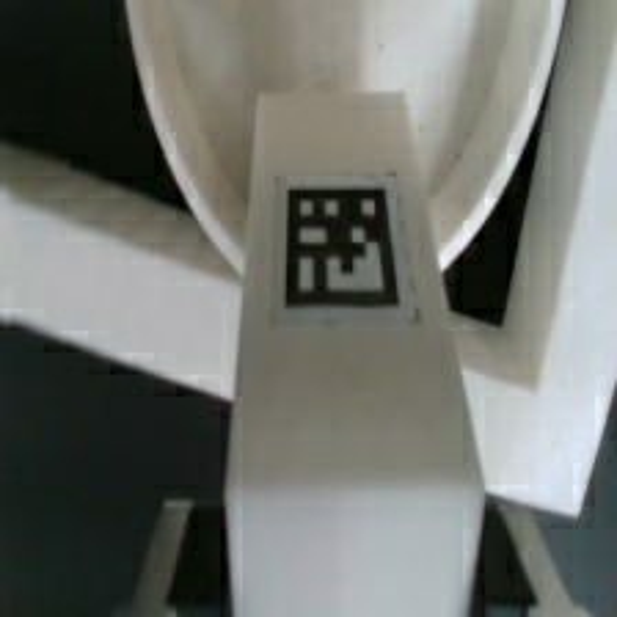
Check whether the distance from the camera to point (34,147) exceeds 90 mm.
Yes
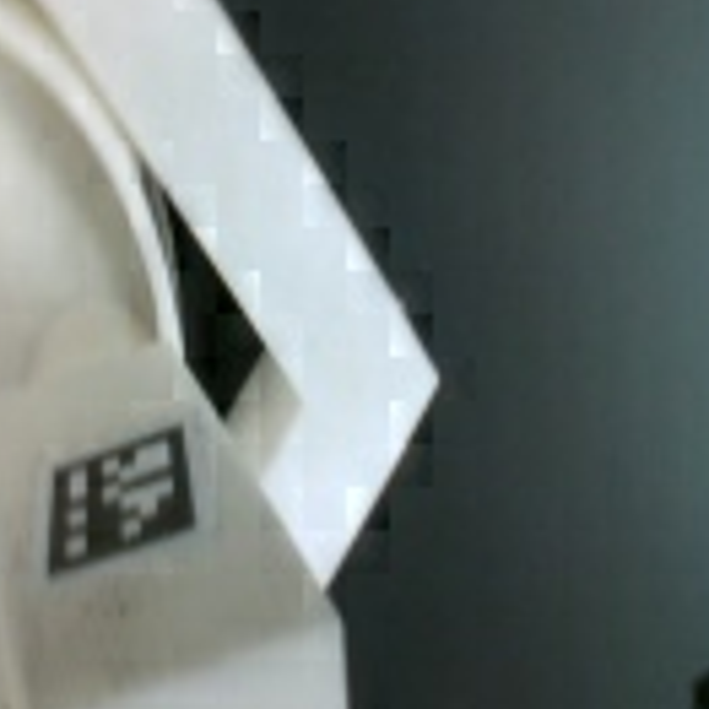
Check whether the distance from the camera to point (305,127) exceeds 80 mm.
Yes
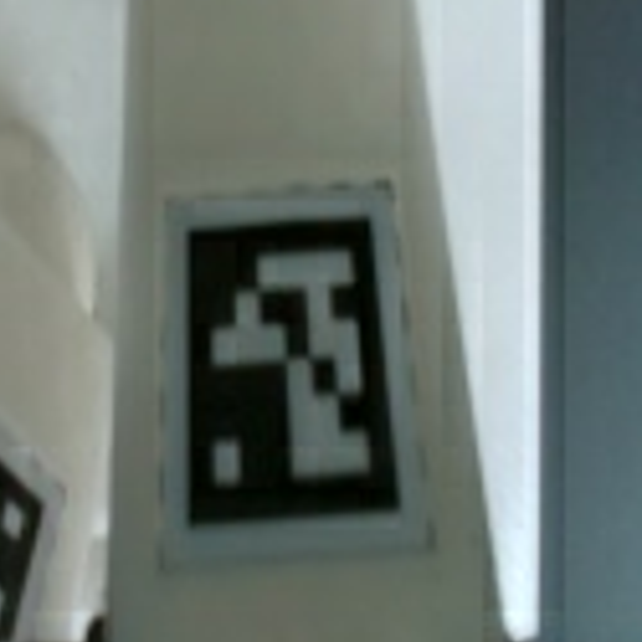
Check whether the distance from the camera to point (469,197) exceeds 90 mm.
Yes
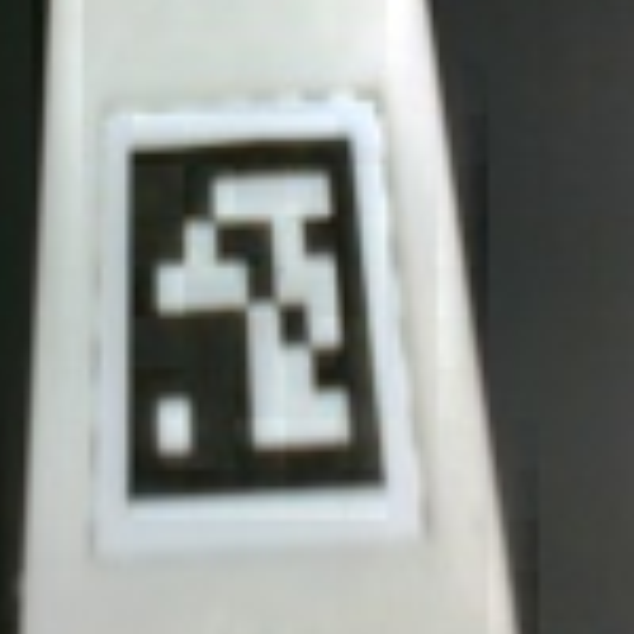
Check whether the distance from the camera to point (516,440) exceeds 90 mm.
Yes
